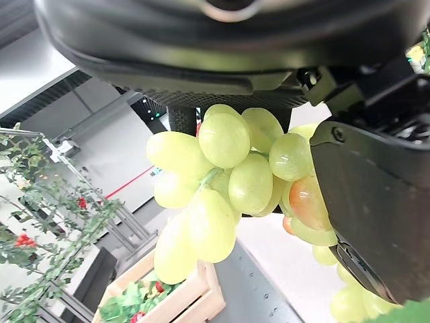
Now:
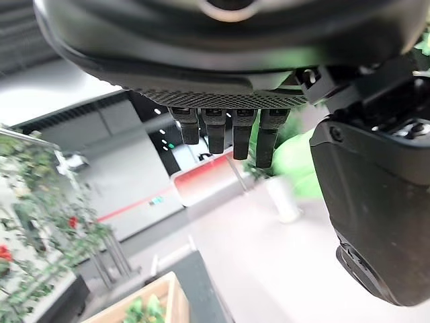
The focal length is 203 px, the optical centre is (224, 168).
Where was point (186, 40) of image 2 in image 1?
on the gripper
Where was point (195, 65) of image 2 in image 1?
on the gripper
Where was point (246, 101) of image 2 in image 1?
on the gripper
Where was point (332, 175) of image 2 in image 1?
on the gripper
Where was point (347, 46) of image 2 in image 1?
on the gripper
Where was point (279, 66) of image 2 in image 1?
on the gripper
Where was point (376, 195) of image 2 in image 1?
on the gripper
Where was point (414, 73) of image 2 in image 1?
on the gripper
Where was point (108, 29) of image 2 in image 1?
on the gripper
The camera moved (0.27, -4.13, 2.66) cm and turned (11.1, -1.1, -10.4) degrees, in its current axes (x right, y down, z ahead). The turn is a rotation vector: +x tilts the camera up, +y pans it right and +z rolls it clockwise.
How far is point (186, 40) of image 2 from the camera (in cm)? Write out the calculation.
In image 1: it moves with the camera, so can't triangulate
Depth ≈ 4.7 cm
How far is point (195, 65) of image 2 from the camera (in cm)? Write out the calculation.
In image 1: it moves with the camera, so can't triangulate
Depth ≈ 5.3 cm
